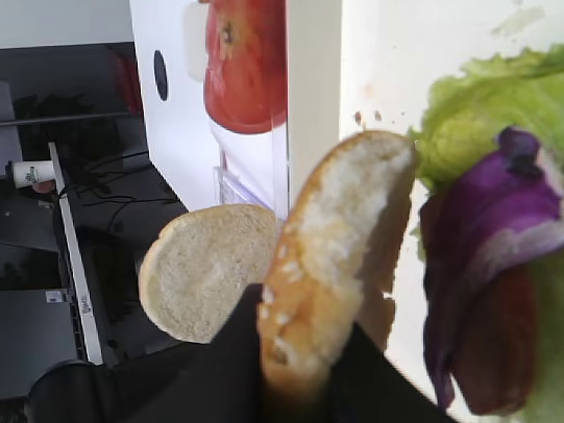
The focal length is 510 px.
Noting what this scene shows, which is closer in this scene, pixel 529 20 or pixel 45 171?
pixel 529 20

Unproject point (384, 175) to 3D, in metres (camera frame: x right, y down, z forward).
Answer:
(0.019, -0.007, 0.092)

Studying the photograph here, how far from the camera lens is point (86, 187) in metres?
2.77

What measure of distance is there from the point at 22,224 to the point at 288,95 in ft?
4.19

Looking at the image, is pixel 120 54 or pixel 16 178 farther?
pixel 120 54

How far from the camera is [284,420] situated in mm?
83

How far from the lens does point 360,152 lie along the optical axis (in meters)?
0.09

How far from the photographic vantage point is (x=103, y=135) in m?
2.87

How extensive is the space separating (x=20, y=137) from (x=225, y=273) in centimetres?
201.2

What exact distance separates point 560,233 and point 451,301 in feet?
0.12

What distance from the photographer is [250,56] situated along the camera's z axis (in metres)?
0.23

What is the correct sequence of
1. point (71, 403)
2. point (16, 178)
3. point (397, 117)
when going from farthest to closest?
1. point (16, 178)
2. point (71, 403)
3. point (397, 117)

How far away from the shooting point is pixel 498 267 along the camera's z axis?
0.11 metres

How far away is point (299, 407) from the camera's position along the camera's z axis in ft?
0.27

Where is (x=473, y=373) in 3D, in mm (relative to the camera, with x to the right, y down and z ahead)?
(48, 40, 129)

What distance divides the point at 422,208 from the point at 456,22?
0.06 m

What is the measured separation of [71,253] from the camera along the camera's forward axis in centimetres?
95.8
